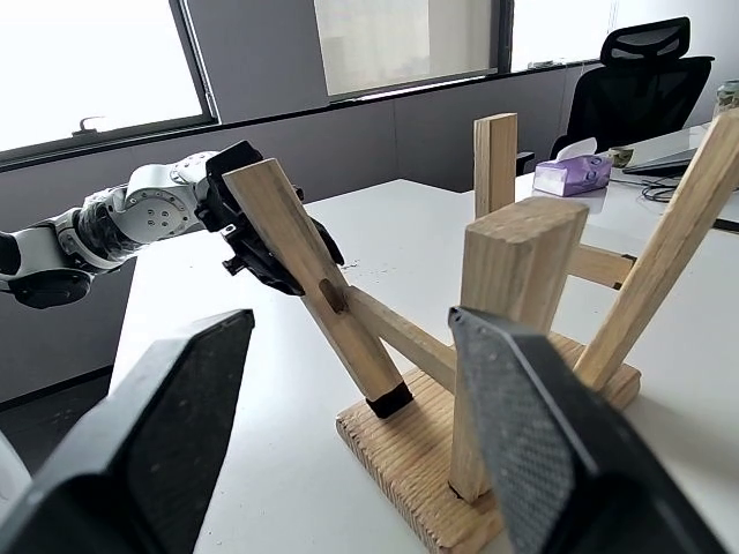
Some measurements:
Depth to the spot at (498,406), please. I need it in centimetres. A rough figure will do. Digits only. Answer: 8
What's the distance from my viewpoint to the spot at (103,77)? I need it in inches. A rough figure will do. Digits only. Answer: 46
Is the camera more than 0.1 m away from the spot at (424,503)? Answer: Yes
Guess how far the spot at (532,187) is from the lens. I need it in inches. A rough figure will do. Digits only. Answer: 32
